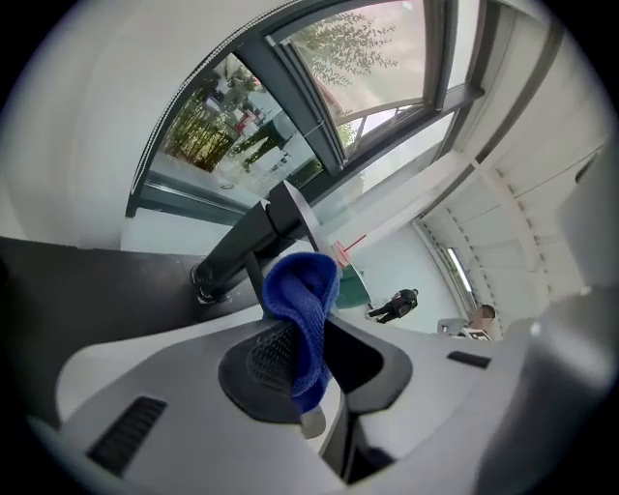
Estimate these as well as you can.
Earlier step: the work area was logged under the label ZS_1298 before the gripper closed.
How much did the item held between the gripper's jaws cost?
Can't tell from the photo.

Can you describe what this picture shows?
A tilted wide-angle view shows a gripper holding a blue cloth in a bright white room, with dark-framed windows looking out on greenery.

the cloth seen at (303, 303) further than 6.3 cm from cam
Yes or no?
Yes

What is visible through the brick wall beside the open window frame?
It's glass, not brick; greenery shows through.

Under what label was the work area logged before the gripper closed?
The work area was logged under the label ZS_1298.

